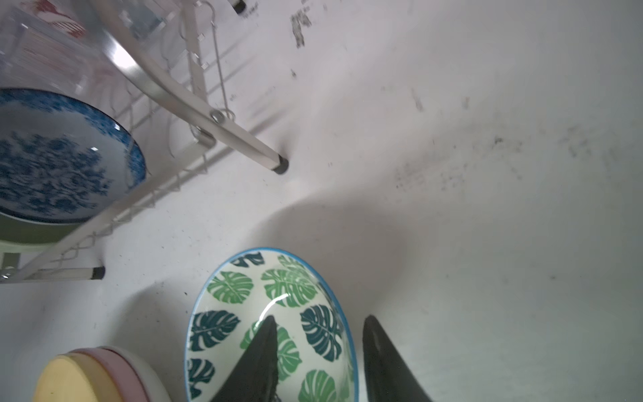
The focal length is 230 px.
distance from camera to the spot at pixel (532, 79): 5.9 in
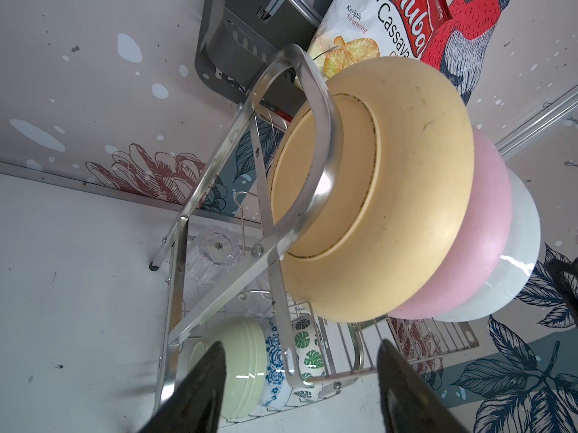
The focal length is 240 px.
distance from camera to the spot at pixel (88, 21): 12.3 in
